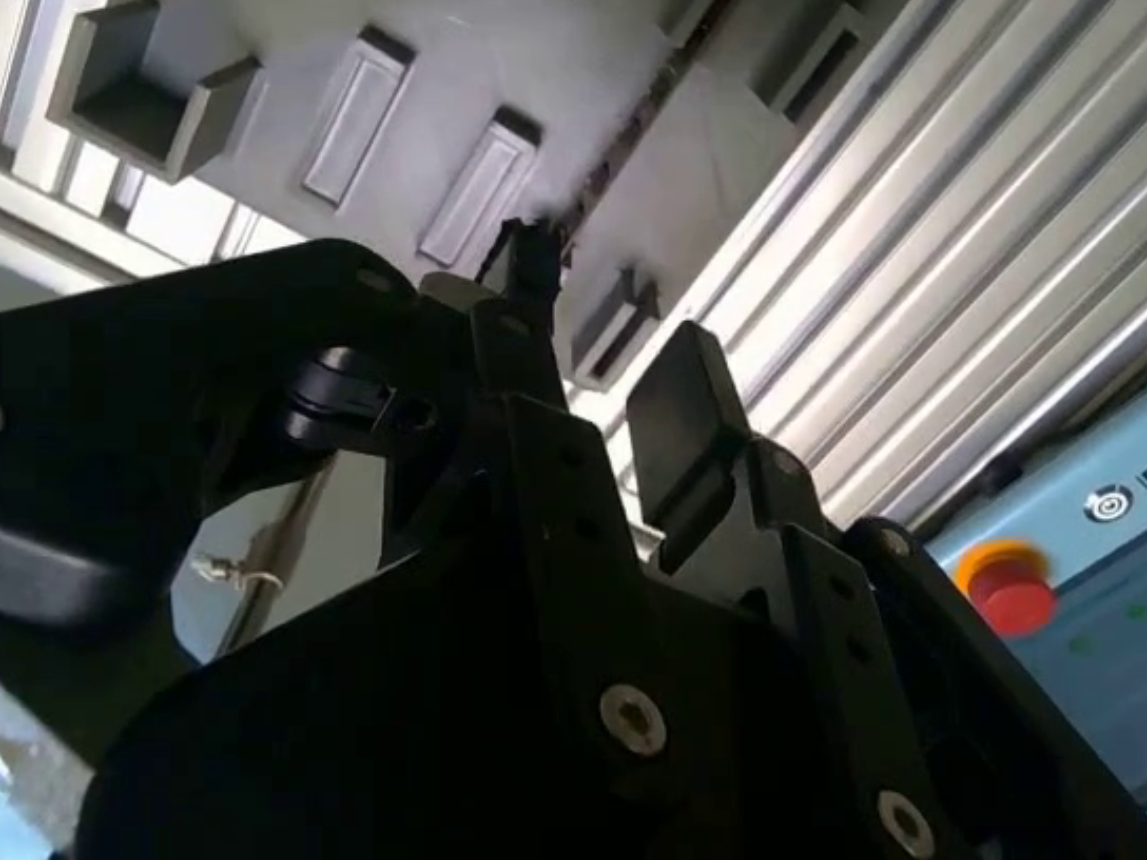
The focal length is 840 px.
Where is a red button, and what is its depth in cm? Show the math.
Location: (1008, 591)
Edge pixels: (989, 560), (1035, 631)
Size in pixels = √((1035 − 989)² + (631 − 560)²) = 85 px
Real size ≈ 3.1 cm
Depth = focal length × real size / size in pixels = 840 × 3.1 / 85 = 30.6 cm
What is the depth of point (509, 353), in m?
0.113
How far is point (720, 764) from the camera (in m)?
0.070
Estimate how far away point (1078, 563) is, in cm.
32.5
